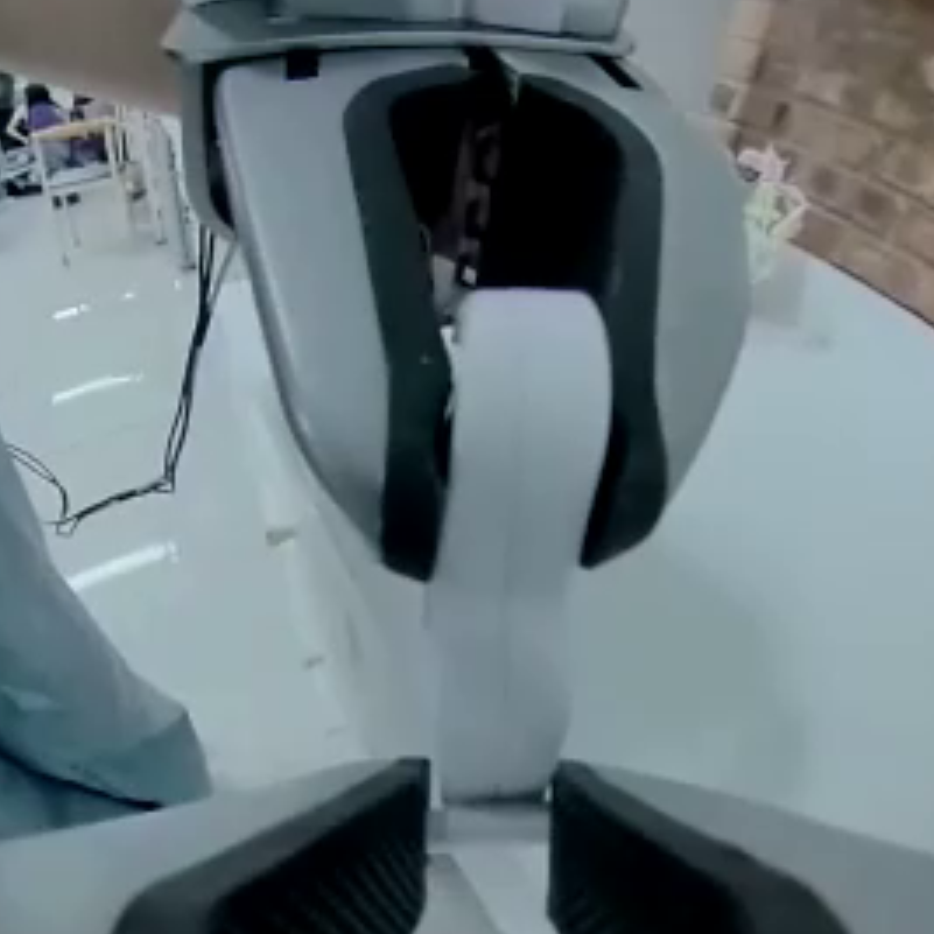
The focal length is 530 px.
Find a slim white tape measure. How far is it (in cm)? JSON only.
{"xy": [515, 432], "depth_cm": 7.4}
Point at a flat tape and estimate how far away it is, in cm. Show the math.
Pixel: (484, 729)
Edge pixels: (438, 538), (580, 557)
Size in the image = sqrt((580 - 438)^2 + (557 - 538)^2) = 143 px
Physical size ≈ 2.3 cm
Distance = focal length * physical size / size in the image = 530 * 2.3 / 143 = 8.5 cm
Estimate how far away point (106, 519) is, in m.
1.318
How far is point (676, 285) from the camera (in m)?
0.093
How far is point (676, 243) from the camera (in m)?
0.096
